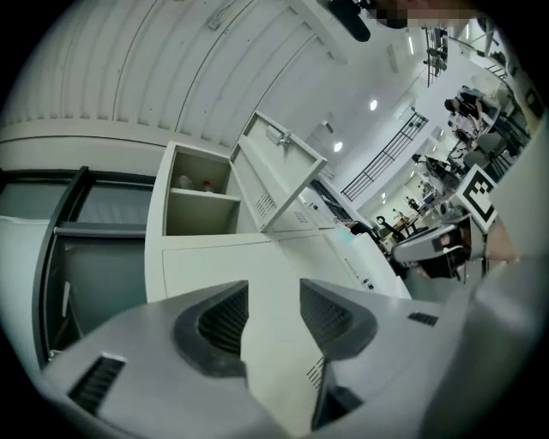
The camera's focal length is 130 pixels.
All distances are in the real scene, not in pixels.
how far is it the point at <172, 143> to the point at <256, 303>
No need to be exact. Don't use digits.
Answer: sixty-one centimetres
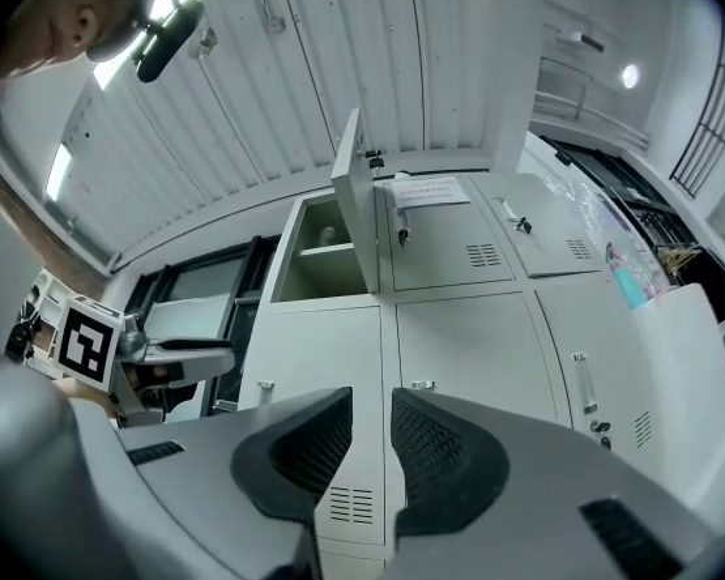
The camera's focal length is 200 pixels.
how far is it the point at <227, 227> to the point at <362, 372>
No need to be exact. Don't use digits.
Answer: two hundred one centimetres
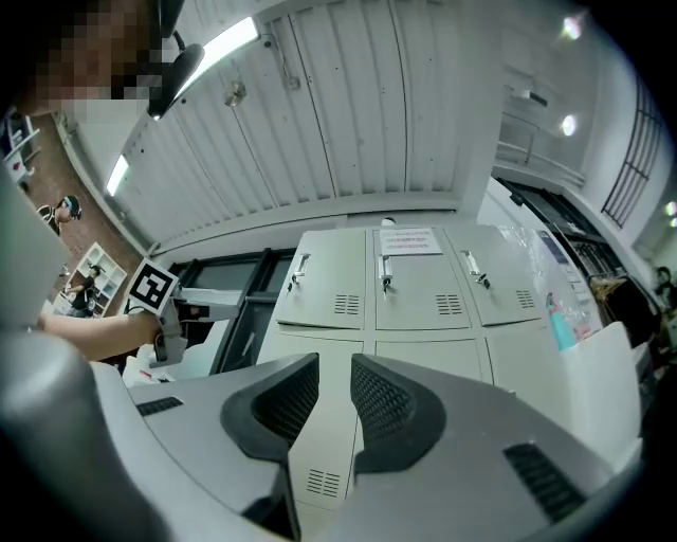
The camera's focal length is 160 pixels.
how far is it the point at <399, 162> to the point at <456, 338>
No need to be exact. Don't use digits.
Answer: one hundred fifty-three centimetres
